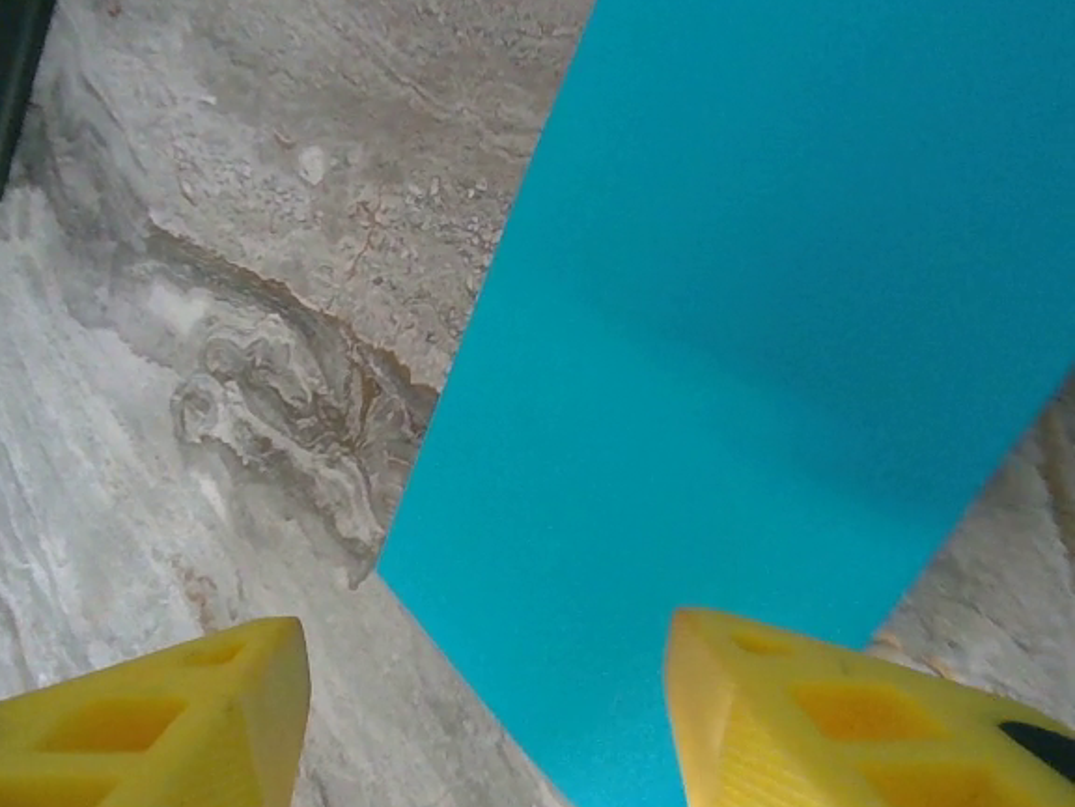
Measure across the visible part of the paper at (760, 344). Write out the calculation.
Physical size ~ 9.6 cm
Endpoints: (500, 244), (1012, 441)
Size in pixels = sqrt((1012 - 500)**2 + (441 - 244)**2) = 549 px
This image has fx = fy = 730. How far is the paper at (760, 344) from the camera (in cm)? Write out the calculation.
Distance = focal length * physical size / size in pixels = 730 * 9.6 / 549 = 12.8 cm
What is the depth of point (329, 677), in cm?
21.4
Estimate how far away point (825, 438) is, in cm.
11.7
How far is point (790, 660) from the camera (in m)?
0.075
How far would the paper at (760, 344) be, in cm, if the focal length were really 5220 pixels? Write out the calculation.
Distance = focal length * physical size / size in pixels = 5220 * 9.6 / 549 = 91.3 cm
